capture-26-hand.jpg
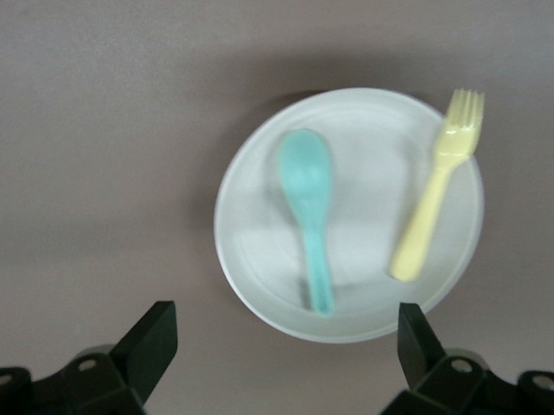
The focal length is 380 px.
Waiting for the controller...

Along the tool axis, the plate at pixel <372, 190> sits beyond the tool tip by 13.0 centimeters.
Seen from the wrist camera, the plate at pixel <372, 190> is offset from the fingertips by 5.7 centimeters right.
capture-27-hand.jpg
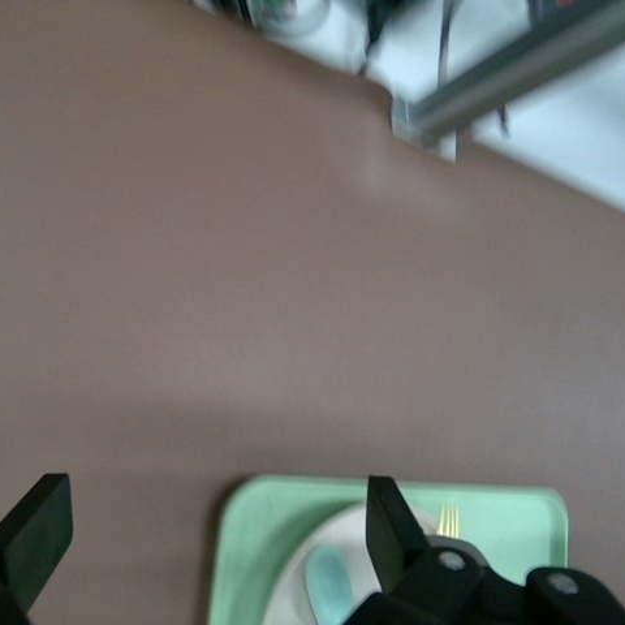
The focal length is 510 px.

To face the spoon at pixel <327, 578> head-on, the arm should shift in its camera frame down.
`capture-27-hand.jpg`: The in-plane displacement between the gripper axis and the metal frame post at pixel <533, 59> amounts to 21.1 centimeters right and 22.8 centimeters up.
